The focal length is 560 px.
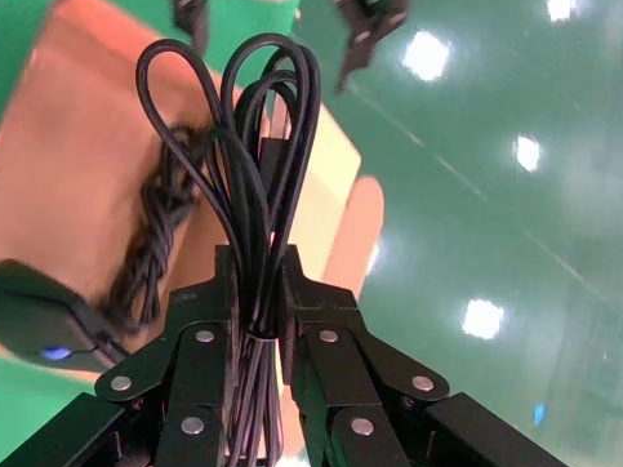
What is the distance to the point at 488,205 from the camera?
0.772m

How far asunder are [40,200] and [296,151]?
0.962ft

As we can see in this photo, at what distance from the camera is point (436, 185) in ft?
2.275

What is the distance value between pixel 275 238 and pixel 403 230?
1.701ft

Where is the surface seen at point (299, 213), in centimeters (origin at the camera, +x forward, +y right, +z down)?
(54.2, -1.3, -1.9)

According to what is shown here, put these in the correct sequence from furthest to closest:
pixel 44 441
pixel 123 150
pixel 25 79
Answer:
pixel 123 150
pixel 25 79
pixel 44 441

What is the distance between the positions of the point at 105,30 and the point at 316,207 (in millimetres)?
256

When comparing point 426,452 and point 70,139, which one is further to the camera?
point 70,139

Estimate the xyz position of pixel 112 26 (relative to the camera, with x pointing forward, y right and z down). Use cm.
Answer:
(37.7, -13.7, -14.3)

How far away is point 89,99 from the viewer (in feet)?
1.309

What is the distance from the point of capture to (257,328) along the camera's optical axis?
14.6 cm

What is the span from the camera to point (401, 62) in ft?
2.105

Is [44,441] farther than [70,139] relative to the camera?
No

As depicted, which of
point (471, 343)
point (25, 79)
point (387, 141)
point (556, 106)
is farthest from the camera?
point (556, 106)

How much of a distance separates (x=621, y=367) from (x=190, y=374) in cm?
118.5

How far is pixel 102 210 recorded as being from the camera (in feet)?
1.336

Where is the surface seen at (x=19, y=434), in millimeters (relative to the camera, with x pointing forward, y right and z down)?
(365, -206, 142)

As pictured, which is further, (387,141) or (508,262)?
(508,262)

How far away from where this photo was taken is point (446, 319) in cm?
71.9

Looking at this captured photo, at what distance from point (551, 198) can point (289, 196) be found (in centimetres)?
82.2

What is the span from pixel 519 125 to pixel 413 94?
0.756ft

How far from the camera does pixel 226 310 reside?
0.122 metres

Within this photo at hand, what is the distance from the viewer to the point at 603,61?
98.9cm
